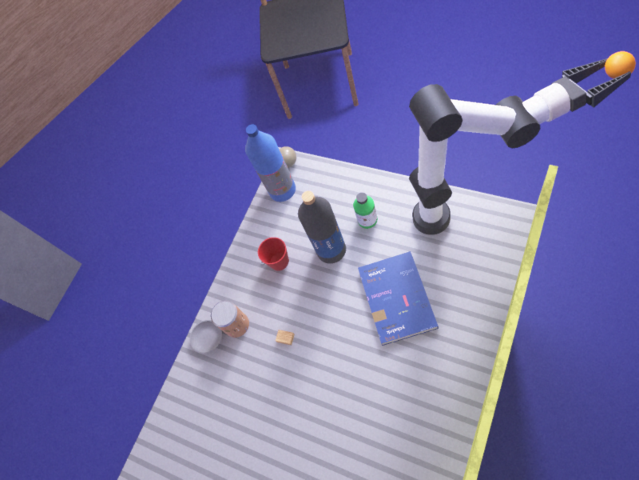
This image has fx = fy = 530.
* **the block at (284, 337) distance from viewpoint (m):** 1.45
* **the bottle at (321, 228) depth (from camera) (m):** 1.34
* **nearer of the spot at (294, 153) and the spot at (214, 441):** spot at (214, 441)
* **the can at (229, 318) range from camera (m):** 1.40
